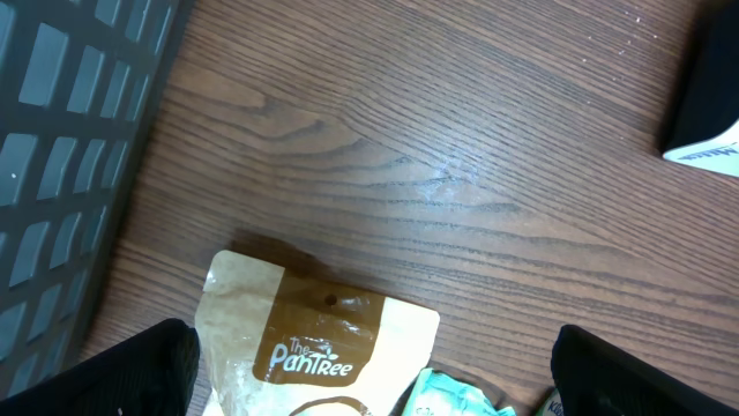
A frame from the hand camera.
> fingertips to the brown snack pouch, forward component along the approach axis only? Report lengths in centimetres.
9.7 centimetres
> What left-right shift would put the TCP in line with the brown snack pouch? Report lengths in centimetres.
3.2 centimetres left
